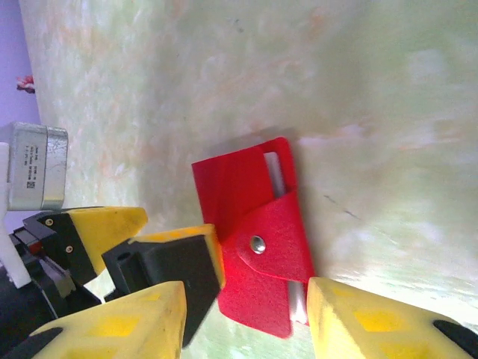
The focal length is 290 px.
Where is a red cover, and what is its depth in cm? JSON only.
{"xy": [237, 201], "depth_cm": 16.9}
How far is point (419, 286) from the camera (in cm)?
12.5
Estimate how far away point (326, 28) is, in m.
0.138
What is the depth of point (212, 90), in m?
0.199
